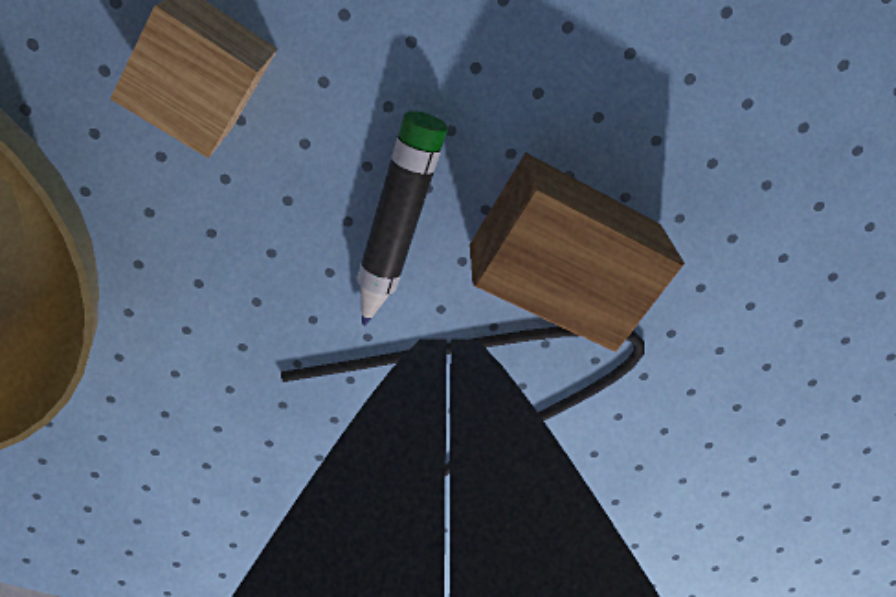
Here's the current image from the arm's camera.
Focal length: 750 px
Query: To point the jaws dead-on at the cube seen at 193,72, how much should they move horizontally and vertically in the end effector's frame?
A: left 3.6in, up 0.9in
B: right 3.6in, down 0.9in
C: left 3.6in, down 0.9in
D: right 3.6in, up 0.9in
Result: A
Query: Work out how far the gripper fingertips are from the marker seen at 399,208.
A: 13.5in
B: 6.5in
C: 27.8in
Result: B
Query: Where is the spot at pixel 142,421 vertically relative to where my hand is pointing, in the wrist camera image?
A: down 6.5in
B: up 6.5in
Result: A
